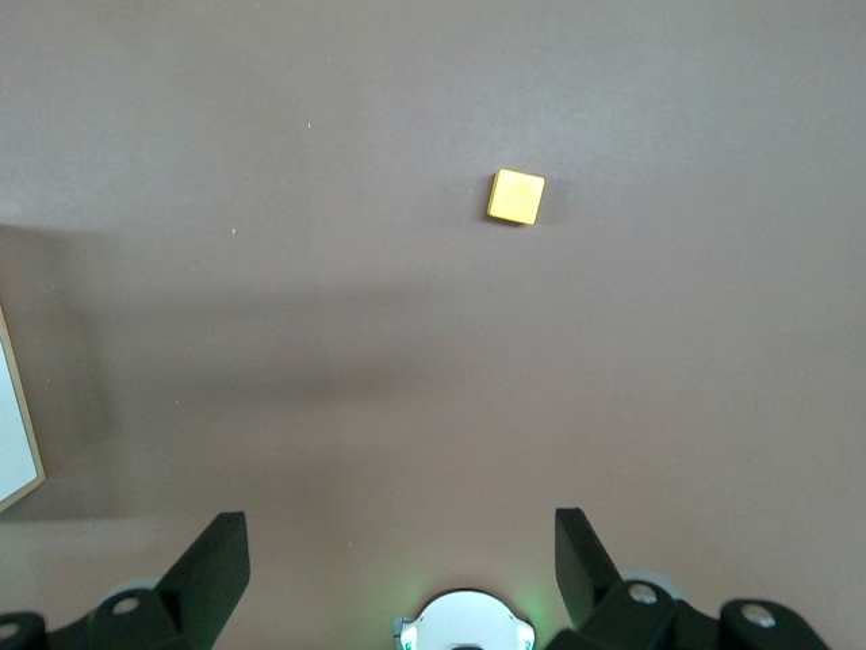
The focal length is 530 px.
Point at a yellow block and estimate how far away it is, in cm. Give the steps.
Location: (516, 197)
Opposite edges: (491, 191), (539, 202)
Span in pixels = sqrt((539 - 491)^2 + (202 - 191)^2) = 49 px
Physical span ≈ 5.4 cm
Distance = focal length * physical span / span in pixels = 530 * 5.4 / 49 = 58.4 cm
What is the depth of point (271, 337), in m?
0.659
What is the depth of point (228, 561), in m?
0.135
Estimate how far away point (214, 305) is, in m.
0.652
